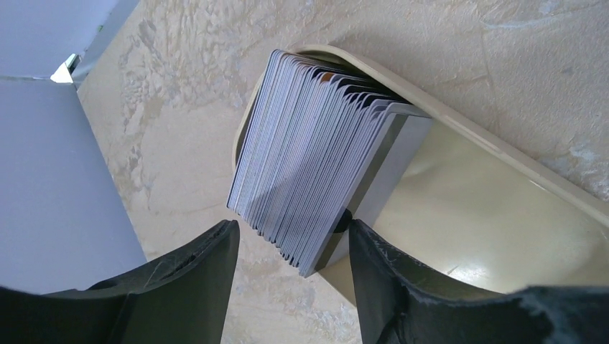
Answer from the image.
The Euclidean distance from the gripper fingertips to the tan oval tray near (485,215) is 9cm.
